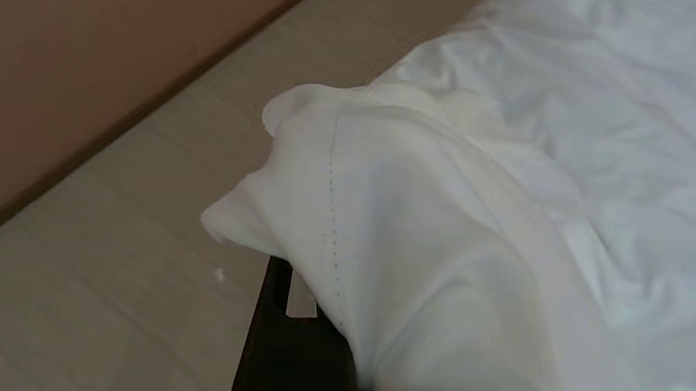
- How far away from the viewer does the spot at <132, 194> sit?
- Looking through the camera, the spot at <132, 194> is about 4 feet away.
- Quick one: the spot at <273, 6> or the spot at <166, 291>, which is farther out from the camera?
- From the camera's viewpoint, the farther of the spot at <166, 291> and the spot at <273, 6> is the spot at <273, 6>.
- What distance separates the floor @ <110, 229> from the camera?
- Measured from the camera, the floor @ <110, 229> is 3 feet away.
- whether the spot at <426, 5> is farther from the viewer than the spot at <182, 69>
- Yes.
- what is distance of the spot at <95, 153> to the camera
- From where the picture was taken, the spot at <95, 153> is about 4 feet away.
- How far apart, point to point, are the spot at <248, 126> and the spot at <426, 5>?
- A string stretched from the spot at <248, 126> to the spot at <426, 5> would measure 3 feet.
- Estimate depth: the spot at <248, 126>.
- Looking through the camera, the spot at <248, 126> is about 4 feet away.
